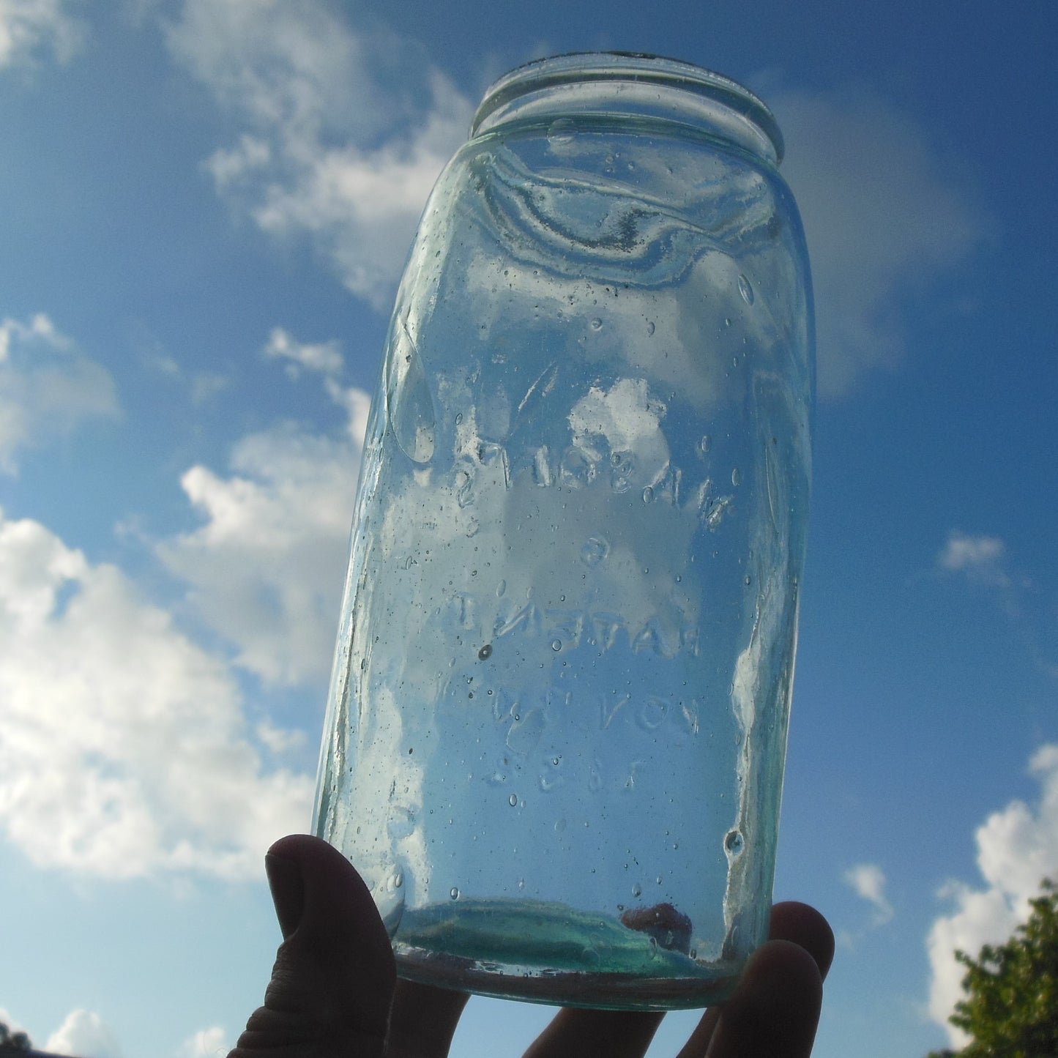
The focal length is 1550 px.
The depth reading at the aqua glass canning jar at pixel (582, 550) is 321 millimetres.
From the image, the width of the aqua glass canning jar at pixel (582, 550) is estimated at 94 millimetres.
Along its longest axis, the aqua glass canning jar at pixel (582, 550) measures 200 millimetres.
